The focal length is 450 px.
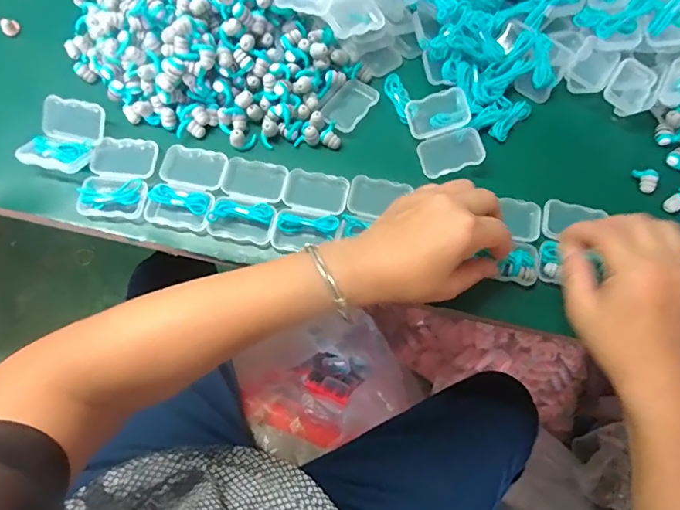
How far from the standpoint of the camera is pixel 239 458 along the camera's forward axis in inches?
16.72

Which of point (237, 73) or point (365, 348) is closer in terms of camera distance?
point (237, 73)

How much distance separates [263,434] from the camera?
552 millimetres

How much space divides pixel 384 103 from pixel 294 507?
37.4cm

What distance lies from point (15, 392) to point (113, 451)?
0.813ft

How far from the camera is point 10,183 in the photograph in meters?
0.409

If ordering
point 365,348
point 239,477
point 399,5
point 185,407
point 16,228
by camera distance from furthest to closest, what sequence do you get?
point 16,228 > point 365,348 > point 185,407 > point 399,5 > point 239,477

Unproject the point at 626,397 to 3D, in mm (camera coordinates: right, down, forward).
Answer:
(184, 91, 287)

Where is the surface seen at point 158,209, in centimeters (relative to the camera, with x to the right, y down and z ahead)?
(-16.2, -4.1, 40.5)

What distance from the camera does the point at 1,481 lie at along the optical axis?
0.206m

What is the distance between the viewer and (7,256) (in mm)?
1134

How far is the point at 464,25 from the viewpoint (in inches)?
16.33

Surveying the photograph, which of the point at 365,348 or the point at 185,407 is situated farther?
the point at 365,348

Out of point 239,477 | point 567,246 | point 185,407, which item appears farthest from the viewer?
point 185,407

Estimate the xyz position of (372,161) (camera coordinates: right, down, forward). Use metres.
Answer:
(0.032, -0.089, 0.429)

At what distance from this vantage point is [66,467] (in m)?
0.244

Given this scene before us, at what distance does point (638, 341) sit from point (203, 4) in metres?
0.417

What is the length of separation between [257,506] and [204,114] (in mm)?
343

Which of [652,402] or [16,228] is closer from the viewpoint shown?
[652,402]

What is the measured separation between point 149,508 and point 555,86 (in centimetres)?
52.0

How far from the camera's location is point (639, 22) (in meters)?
0.414

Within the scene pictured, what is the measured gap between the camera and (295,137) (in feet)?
1.381

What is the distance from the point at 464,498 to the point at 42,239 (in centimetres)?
114.2
